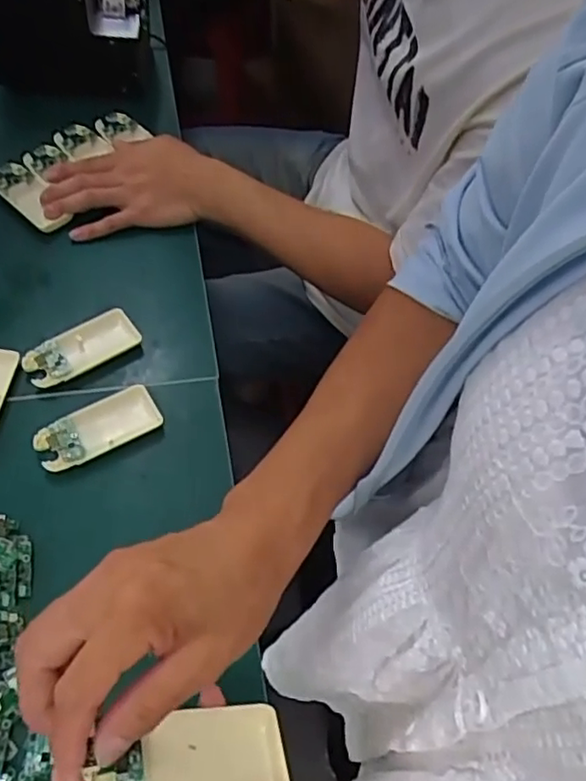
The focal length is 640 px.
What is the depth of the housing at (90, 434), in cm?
55.8
